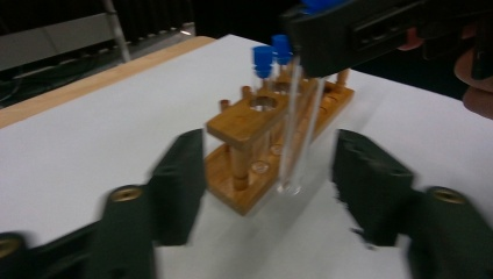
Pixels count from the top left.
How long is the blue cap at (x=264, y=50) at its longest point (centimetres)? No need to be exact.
Maybe 2 centimeters.
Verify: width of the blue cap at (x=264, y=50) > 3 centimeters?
No.
